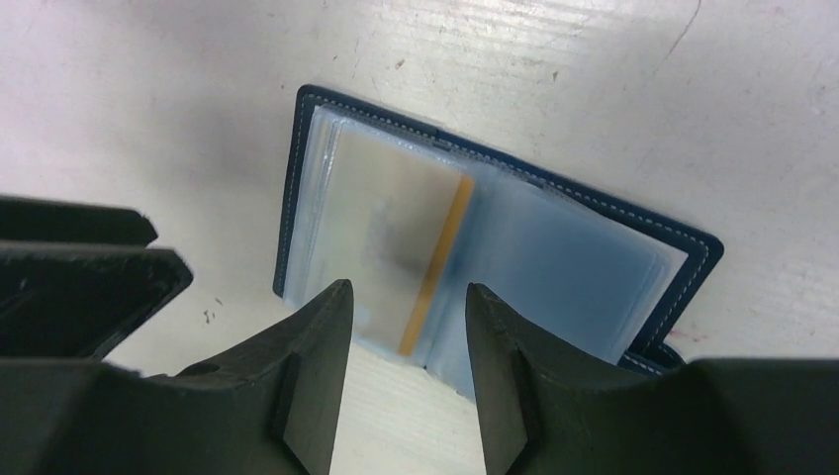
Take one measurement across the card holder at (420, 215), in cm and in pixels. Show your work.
Actual span ~ 16.5 cm
Edges: (284, 197), (663, 343)
Span in pixels = sqrt((663 - 284)**2 + (343 - 197)**2) = 406 px
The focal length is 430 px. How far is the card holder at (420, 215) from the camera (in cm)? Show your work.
Distance from the camera = focal length * actual span / span in pixels = 430 * 16.5 / 406 = 17.5 cm
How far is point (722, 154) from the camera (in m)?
0.132
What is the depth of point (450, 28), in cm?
14.6
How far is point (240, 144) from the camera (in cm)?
19.2
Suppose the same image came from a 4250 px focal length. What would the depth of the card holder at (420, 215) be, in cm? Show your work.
Distance from the camera = focal length * actual span / span in pixels = 4250 * 16.5 / 406 = 172.7 cm
